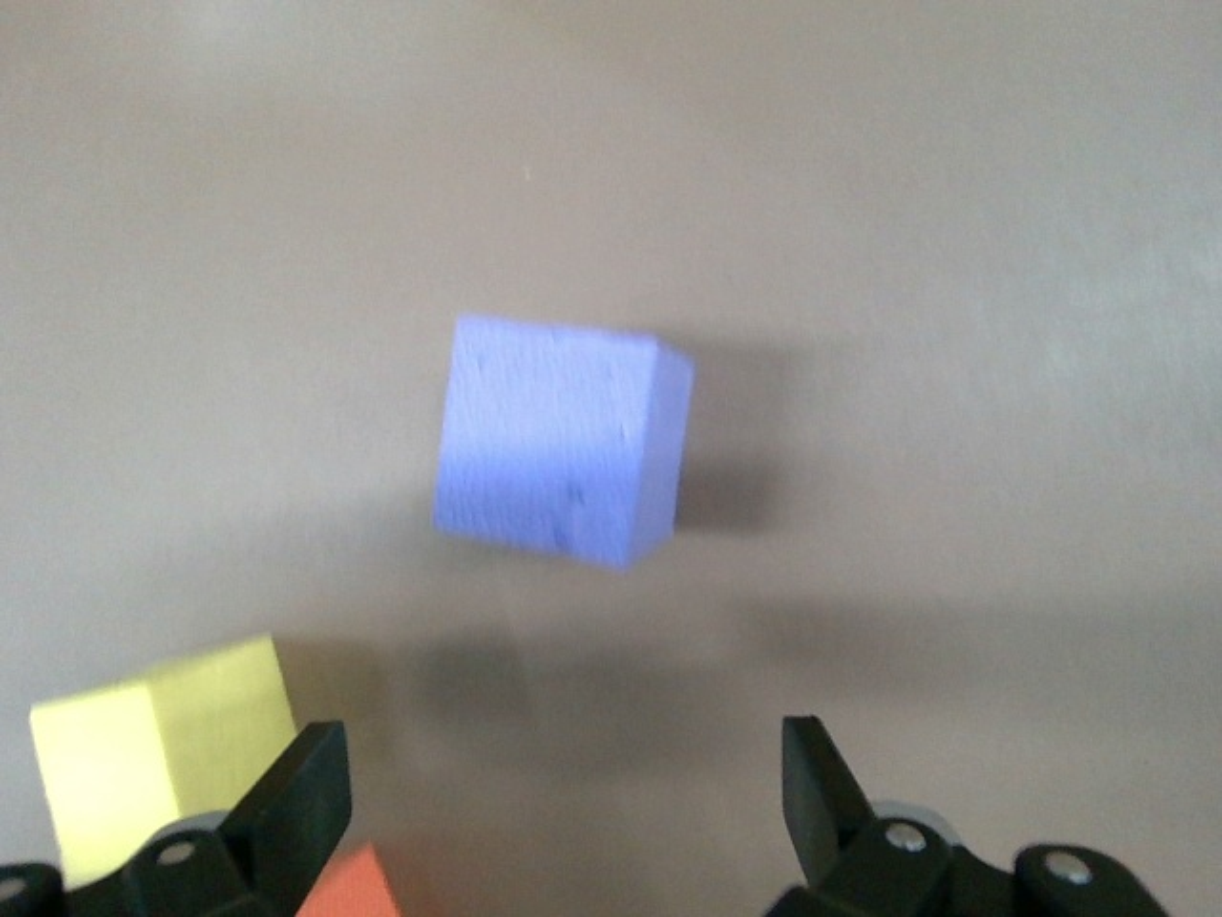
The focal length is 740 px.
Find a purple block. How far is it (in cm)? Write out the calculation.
Pixel: (566, 419)
Edge pixels: (548, 552), (577, 329)
Size in pixels = √((577 − 548)² + (552 − 329)²) = 225 px
True size ≈ 6.1 cm
Depth = focal length × true size / size in pixels = 740 × 6.1 / 225 = 20.1 cm
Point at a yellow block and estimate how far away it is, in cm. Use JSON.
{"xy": [163, 746], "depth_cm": 25.0}
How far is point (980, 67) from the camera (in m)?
0.221
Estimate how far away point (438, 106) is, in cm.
27.4
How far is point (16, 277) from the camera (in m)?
0.339
